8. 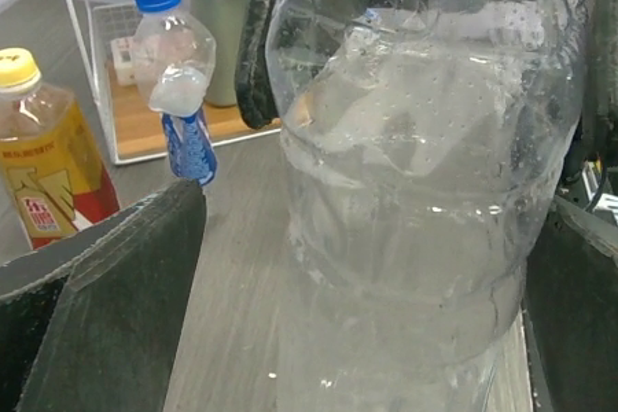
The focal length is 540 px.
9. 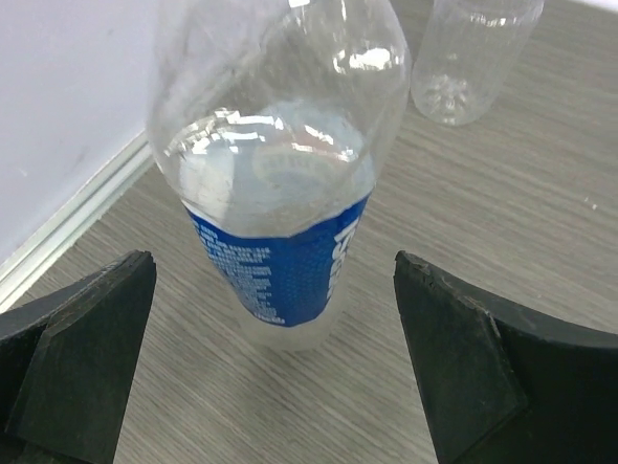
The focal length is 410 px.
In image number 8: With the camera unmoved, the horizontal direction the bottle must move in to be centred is right.
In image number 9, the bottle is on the right.
